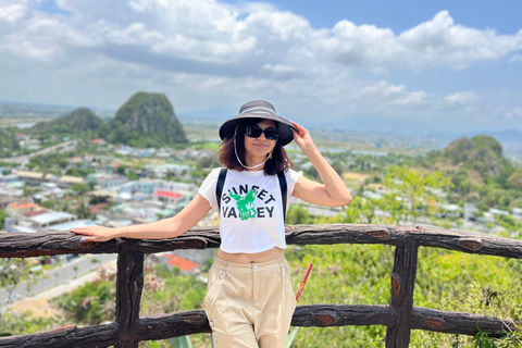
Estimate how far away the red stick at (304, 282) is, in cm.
168.1
